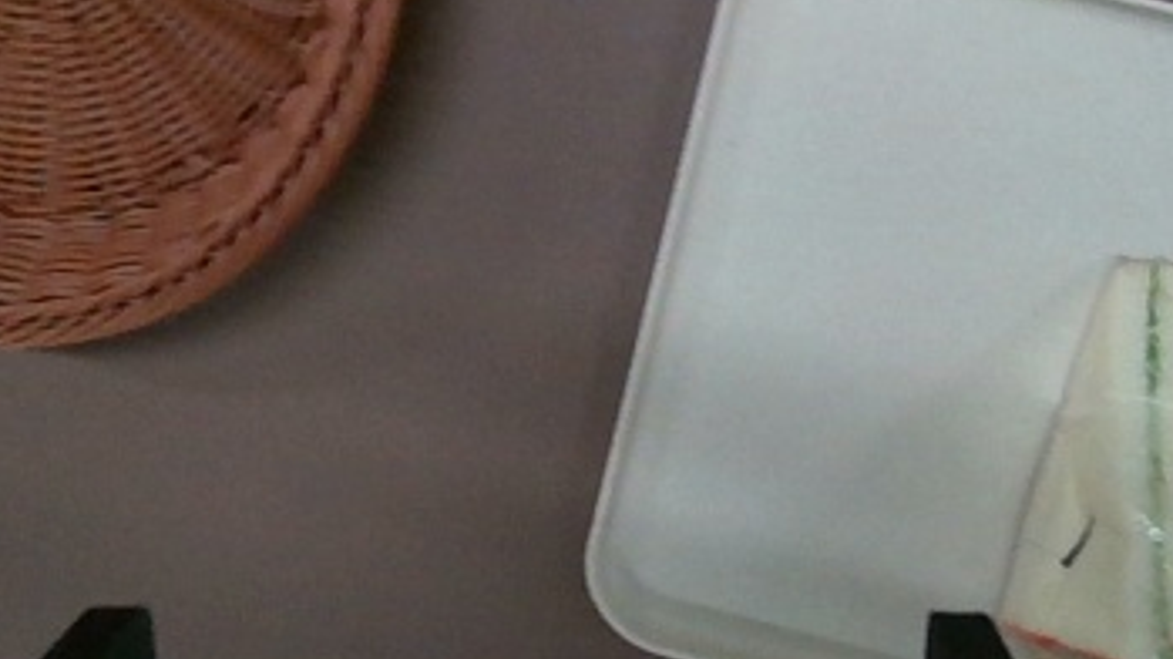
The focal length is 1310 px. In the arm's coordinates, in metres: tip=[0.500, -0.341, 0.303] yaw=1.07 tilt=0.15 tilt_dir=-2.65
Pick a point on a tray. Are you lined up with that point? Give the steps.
Tray: at (932, 132)
Spot straight below the gripper: (713, 282)
Offset right in the image ≈ 0.076 m
Offset up in the image ≈ 0.052 m
Image right, in the arm's axes = (cos(yaw), sin(yaw)) = (cos(1.07), sin(1.07)) = (0.480, 0.877)
Image up, in the arm's axes = (-sin(yaw), cos(yaw)) = (-0.877, 0.480)
Move = offset right × image right + offset up × image up = 0.076 × (0.480, 0.877) + 0.052 × (-0.877, 0.480) = (-0.009, 0.092) m
New position = tip + move = (0.500, -0.341) + (-0.009, 0.092) = (0.491, -0.249) m
Distance to move = √((-0.009)² + 0.092²) = 0.092 m
Lined up (within 0.02 m)? 0.092 ≥ 0.02, so no
